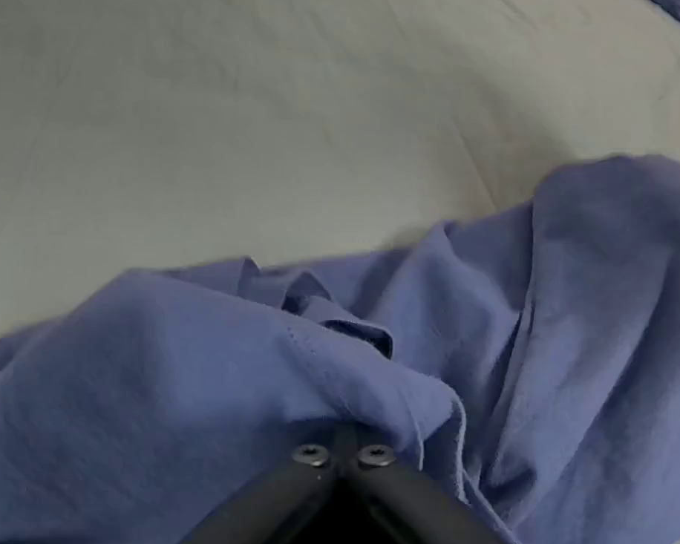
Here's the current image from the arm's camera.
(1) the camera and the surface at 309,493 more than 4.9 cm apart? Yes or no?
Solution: yes
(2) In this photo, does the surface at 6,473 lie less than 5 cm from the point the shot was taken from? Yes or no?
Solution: no
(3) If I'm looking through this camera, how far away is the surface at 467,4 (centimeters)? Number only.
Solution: 29.9
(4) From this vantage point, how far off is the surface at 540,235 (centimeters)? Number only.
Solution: 14.4
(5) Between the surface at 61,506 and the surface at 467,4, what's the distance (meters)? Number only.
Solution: 0.408
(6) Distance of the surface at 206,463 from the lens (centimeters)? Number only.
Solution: 10.5
